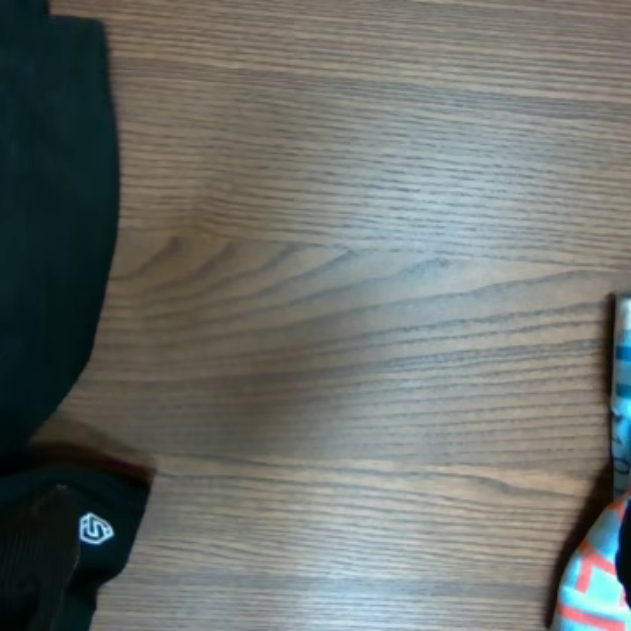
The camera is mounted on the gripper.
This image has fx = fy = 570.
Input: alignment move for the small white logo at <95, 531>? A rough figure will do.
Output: Left: 0.14 meters, down: 0.17 meters
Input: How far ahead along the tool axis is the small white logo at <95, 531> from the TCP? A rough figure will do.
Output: 0.15 meters
